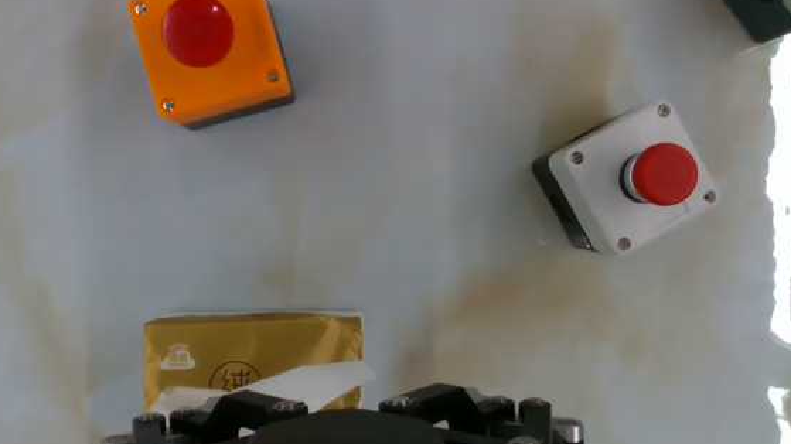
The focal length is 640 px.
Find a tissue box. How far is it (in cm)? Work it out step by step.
Pixel: (208, 351)
Edge pixels: (145, 367), (358, 315)
Apparent size = √((358 − 145)² + (367 − 315)²) = 219 px
Real size ≈ 13.7 cm
Depth = focal length × real size / apparent size = 640 × 13.7 / 219 = 40.0 cm
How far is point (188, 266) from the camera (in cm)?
44.7
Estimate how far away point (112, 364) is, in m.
0.448
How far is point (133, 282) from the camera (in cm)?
44.7
